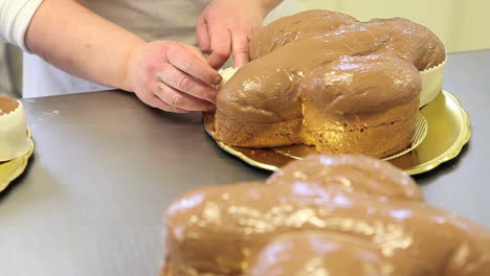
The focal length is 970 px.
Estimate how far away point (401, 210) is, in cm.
86.1
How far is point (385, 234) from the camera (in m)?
0.843
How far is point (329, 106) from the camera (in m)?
1.207
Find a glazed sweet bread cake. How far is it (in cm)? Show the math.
Position in the image: (329, 84)
Edge pixels: (218, 107), (444, 59)
Span in pixels = √((444 - 218)² + (107 - 59)²) = 231 px
Real span ≈ 29.3 cm
Distance from the camera = focal length · real span / span in pixels = 970 · 29.3 / 231 = 123.0 cm
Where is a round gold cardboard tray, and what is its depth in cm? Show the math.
Position in the image: (409, 160)
Edge pixels: (221, 147), (470, 131)
Span in pixels = √((470 - 221)² + (147 - 131)²) = 250 px
Real span ≈ 32.2 cm
Distance from the camera = focal length · real span / span in pixels = 970 · 32.2 / 250 = 124.9 cm
